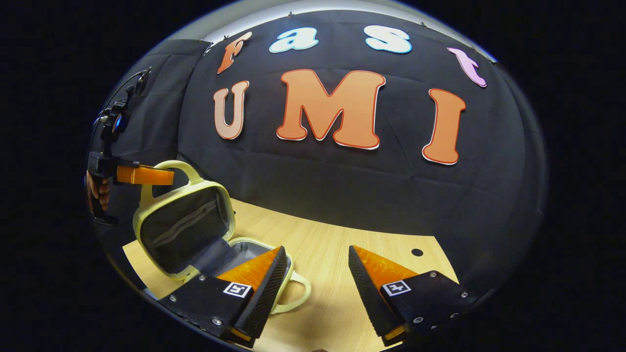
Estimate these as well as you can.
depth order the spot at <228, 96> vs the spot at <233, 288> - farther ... the spot at <228, 96>
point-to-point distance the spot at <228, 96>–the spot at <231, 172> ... 429 mm
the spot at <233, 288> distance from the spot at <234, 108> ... 742 mm
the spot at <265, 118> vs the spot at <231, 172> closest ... the spot at <265, 118>
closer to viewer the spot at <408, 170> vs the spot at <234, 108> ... the spot at <408, 170>
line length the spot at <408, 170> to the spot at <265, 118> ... 567 mm
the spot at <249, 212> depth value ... 661 mm
